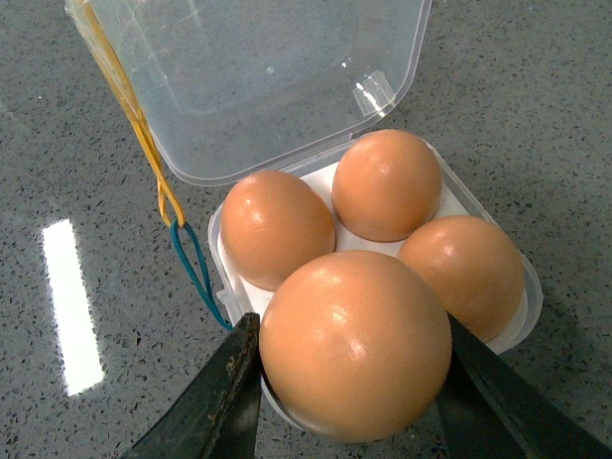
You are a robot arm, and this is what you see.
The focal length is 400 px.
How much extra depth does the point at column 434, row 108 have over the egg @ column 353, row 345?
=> The point at column 434, row 108 is farther by 15.7 centimetres.
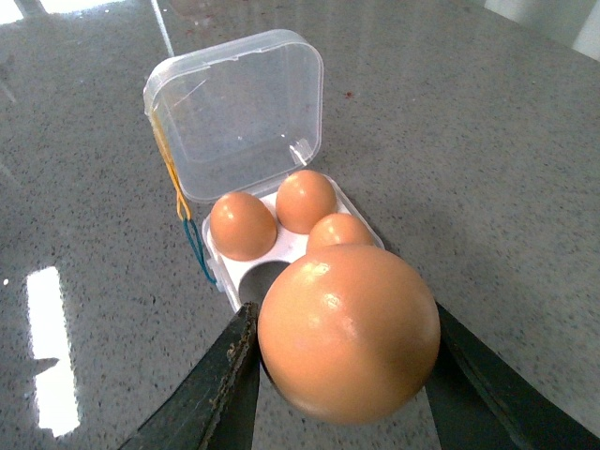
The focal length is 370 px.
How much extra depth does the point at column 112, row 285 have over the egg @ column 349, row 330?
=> The point at column 112, row 285 is farther by 19.7 centimetres.
